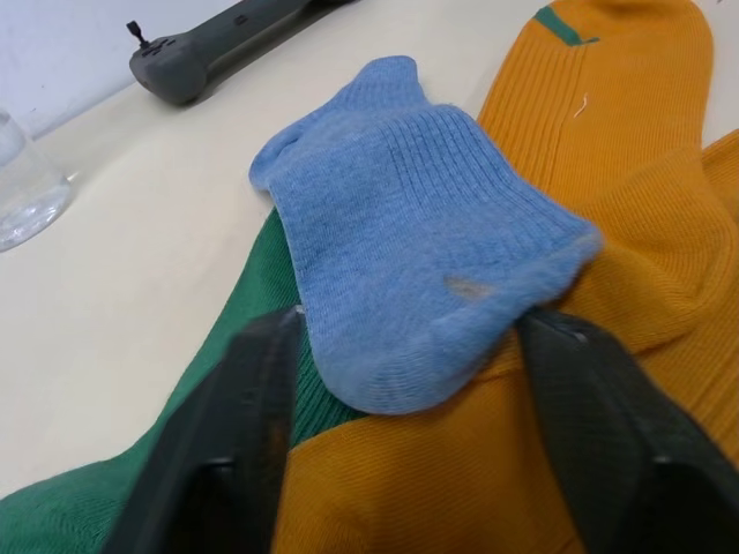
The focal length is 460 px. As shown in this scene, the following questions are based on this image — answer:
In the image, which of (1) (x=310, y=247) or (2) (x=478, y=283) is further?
(1) (x=310, y=247)

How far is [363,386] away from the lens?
0.306 feet

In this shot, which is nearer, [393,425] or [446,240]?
[393,425]

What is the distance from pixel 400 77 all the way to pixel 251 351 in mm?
175

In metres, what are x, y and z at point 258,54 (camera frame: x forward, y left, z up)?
(0.383, 0.093, 0.185)

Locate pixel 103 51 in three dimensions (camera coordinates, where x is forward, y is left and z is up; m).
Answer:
(0.413, 0.241, 0.203)

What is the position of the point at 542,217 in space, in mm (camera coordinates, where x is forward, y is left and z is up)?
(111, -42, 14)

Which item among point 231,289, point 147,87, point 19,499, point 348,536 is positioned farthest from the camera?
point 147,87

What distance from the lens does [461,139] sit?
14.4cm

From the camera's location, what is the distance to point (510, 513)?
0.089 m

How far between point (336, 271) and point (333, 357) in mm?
29

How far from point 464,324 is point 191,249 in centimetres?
15.2

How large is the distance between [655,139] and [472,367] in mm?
108

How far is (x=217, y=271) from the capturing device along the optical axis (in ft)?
0.607

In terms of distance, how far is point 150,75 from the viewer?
332 millimetres

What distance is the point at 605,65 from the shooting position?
18.0 cm

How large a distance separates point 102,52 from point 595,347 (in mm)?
489

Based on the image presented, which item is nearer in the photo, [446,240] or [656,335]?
[656,335]

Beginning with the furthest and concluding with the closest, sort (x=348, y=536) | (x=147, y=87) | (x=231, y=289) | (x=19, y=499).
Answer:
1. (x=147, y=87)
2. (x=231, y=289)
3. (x=19, y=499)
4. (x=348, y=536)

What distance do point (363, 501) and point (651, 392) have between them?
2.20 inches

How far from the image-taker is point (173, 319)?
0.568ft

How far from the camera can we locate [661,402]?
0.061 metres

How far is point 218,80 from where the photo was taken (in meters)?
0.371
